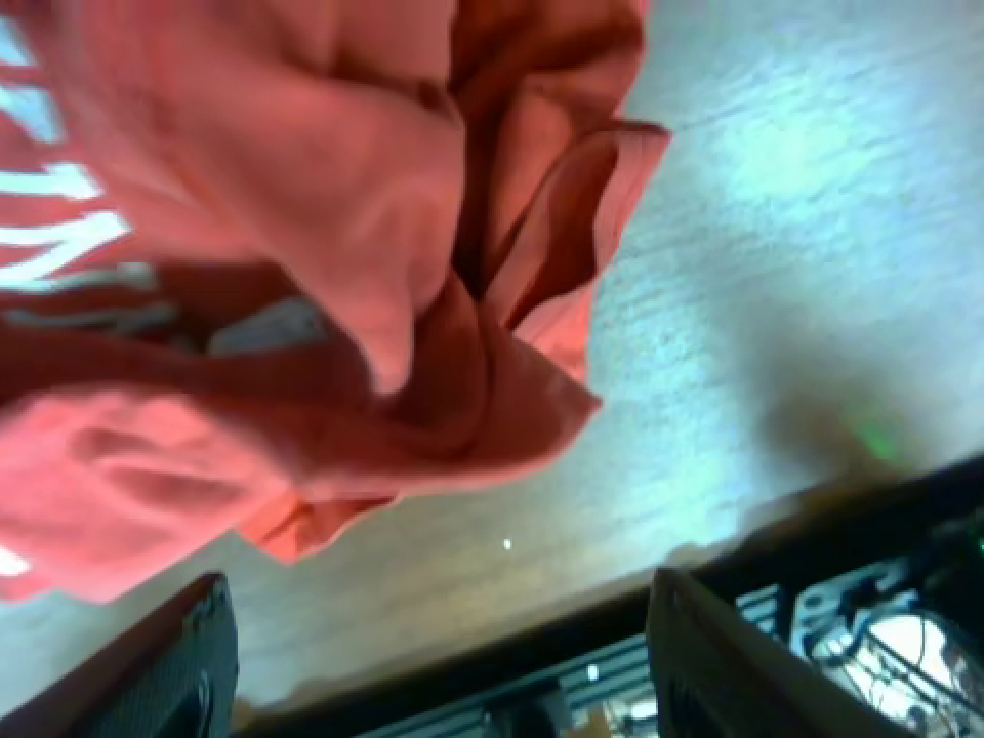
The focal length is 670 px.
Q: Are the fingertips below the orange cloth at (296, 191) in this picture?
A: Yes.
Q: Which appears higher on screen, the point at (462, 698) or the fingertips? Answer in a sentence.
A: The fingertips are higher in the frame.
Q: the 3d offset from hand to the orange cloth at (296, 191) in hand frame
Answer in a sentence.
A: I can touch the orange cloth at (296, 191) with my fingertips by moving 28 mm left, 47 mm up and 59 mm forward.
